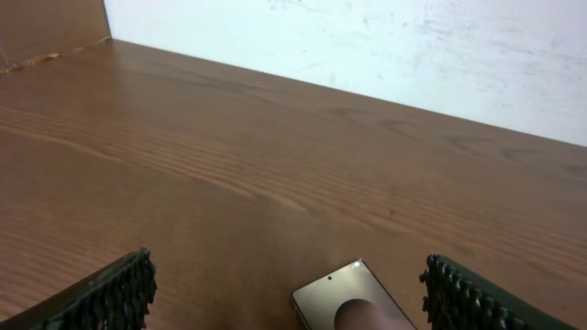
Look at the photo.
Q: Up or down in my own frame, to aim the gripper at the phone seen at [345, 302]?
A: Down.
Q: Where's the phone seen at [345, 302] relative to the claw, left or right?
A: Right.
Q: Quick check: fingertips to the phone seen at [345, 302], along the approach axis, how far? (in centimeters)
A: Roughly 9.8 cm.
